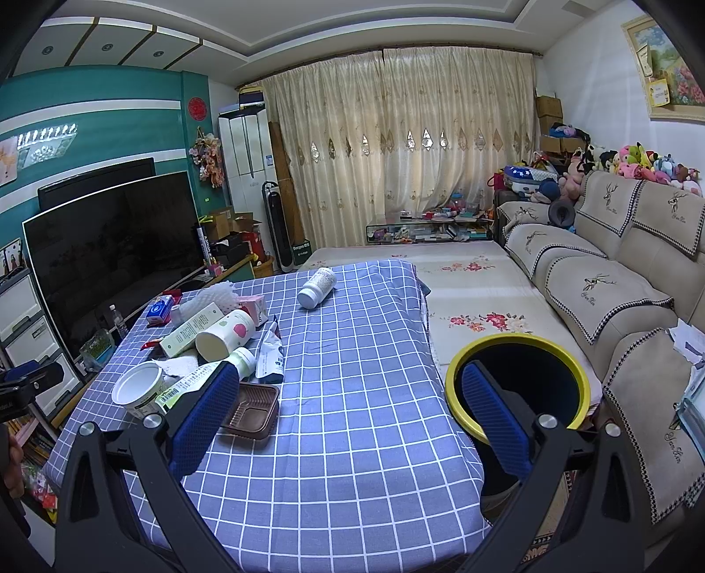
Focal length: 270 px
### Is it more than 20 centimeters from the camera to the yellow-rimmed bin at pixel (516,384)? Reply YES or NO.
YES.

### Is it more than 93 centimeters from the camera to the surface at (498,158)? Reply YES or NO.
YES.

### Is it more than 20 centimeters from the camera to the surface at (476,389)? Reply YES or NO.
NO.

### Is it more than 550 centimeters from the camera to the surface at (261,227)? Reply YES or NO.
NO.

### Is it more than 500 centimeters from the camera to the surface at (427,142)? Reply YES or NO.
NO.

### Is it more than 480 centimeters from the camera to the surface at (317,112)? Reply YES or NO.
NO.

